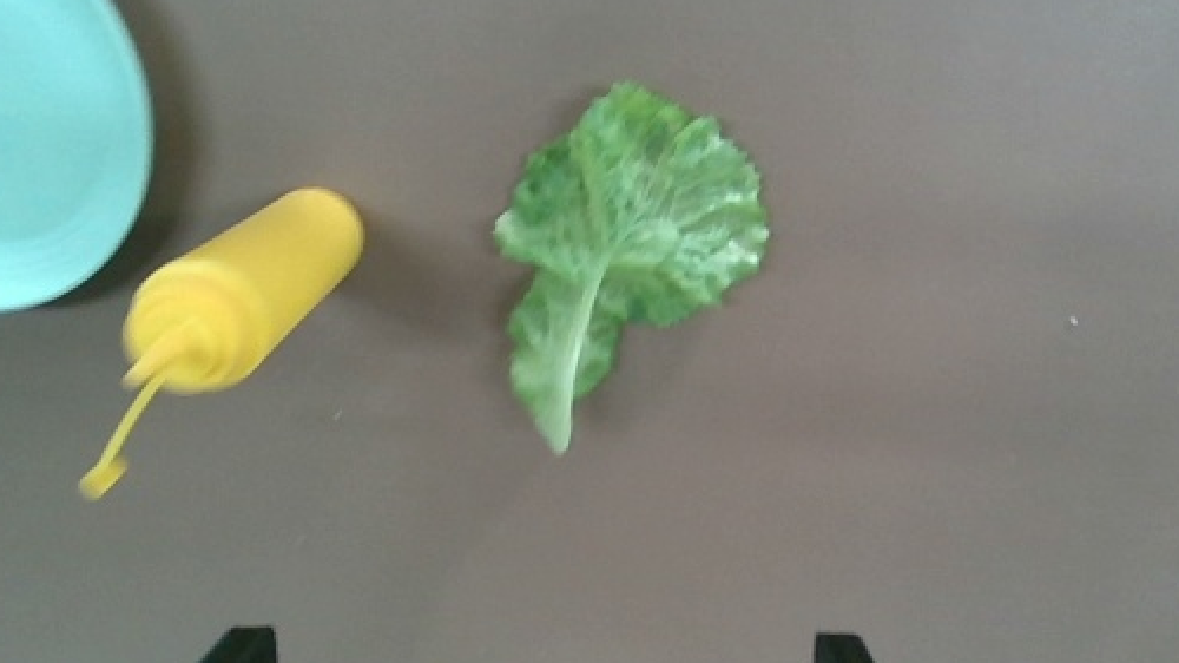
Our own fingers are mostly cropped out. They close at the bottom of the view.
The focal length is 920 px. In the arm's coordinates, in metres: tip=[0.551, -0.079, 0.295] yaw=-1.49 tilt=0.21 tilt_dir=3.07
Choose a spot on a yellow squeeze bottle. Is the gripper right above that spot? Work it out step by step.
Yellow squeeze bottle: pixel (213, 312)
Spot straight below the gripper: (602, 262)
Gap right in the picture ≈ -0.129 m
Gap up in the picture ≈ 0.015 m (measured in the arm's xy plane; from this camera angle, the point appears below the landing spot)
Picture right, in the arm's axes = (cos(yaw), sin(yaw)) = (cos(-1.49), sin(-1.49)) = (0.081, -0.997)
Picture up, in the arm's axes = (-sin(yaw), cos(yaw)) = (0.997, 0.081)
Move = gap right × picture right + gap up × picture up = -0.129 × (0.081, -0.997) + 0.015 × (0.997, 0.081) = (0.005, 0.130) m
Target = tip + move = (0.551, -0.079) + (0.005, 0.130) = (0.556, 0.051) m
Length of the move = √(0.005² + 0.130²) = 0.130 m
Lined up (within 0.02 m)? 0.130 ≥ 0.02, so no
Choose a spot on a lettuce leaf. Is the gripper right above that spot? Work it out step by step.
Lettuce leaf: pixel (637, 213)
Spot straight below the gripper: (602, 262)
Gap right in the picture ≈ 0.016 m
Gap up in the picture ≈ 0.023 m
Picture right, in the arm's axes = (cos(yaw), sin(yaw)) = (cos(-1.49), sin(-1.49)) = (0.081, -0.997)
Picture up, in the arm's axes = (-sin(yaw), cos(yaw)) = (0.997, 0.081)
Move = gap right × picture right + gap up × picture up = 0.016 × (0.081, -0.997) + 0.023 × (0.997, 0.081) = (0.024, -0.014) m
Target = tip + move = (0.551, -0.079) + (0.024, -0.014) = (0.575, -0.093) m
Length of the move = √(0.024² + (-0.014)²) = 0.028 m
Lined up (within 0.02 m)? 0.028 ≥ 0.02, so no
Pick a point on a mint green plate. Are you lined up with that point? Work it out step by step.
Mint green plate: pixel (3, 112)
Spot straight below the gripper: (602, 262)
Gap right in the picture ≈ -0.284 m
Gap up in the picture ≈ 0.071 m
Picture right, in the arm's axes = (cos(yaw), sin(yaw)) = (cos(-1.49), sin(-1.49)) = (0.081, -0.997)
Picture up, in the arm's axes = (-sin(yaw), cos(yaw)) = (0.997, 0.081)
Move = gap right × picture right + gap up × picture up = -0.284 × (0.081, -0.997) + 0.071 × (0.997, 0.081) = (0.048, 0.289) m
Target = tip + move = (0.551, -0.079) + (0.048, 0.289) = (0.599, 0.210) m
Length of the move = √(0.048² + 0.289²) = 0.293 m
Lined up (within 0.02 m)? 0.293 ≥ 0.02, so no
